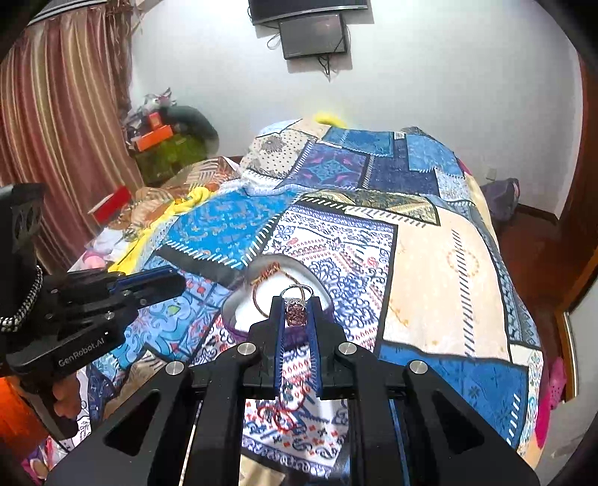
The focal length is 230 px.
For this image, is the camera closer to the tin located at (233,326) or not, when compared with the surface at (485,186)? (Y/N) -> Y
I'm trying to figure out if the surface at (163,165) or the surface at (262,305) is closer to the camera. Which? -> The surface at (262,305), I think.
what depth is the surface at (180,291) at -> It's 0.157 meters away.
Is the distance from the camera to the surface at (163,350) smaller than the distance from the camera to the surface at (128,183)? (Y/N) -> Y
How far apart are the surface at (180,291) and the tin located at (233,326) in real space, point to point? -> Looks like 0.057 meters.
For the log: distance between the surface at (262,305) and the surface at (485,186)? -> 1.576 meters or so.
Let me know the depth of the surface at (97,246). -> Depth: 0.711 meters.
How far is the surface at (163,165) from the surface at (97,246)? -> About 0.949 meters, straight-line.
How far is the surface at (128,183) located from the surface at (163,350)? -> It comes to 1.897 meters.
